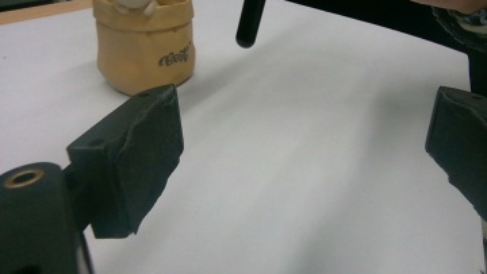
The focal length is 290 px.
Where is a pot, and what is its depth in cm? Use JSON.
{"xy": [145, 45], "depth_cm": 23.5}
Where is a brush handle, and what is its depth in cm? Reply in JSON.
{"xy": [252, 2], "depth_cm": 16.0}
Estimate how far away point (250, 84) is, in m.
0.308
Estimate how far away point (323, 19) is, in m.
0.523
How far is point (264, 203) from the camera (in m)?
0.189
